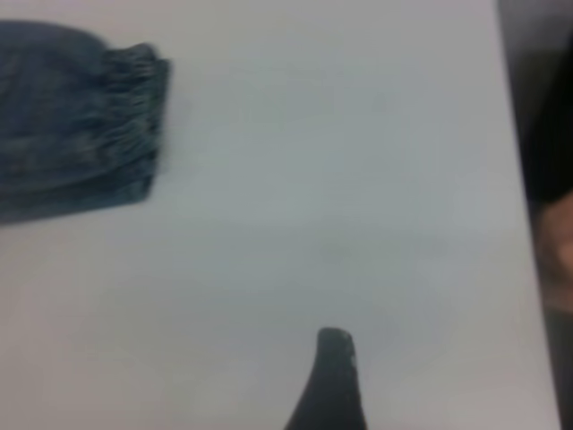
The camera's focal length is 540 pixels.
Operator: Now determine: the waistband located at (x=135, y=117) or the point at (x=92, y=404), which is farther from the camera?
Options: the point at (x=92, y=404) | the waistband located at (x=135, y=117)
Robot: the waistband located at (x=135, y=117)
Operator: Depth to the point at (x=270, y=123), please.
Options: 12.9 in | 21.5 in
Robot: 21.5 in
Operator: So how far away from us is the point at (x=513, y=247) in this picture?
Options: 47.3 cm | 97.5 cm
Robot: 47.3 cm
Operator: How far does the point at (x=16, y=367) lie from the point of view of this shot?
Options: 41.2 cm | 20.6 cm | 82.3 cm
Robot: 41.2 cm
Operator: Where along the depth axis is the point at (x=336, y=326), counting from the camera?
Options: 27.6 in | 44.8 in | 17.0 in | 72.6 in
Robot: 17.0 in
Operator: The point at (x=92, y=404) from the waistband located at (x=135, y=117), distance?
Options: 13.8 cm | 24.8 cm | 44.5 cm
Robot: 24.8 cm
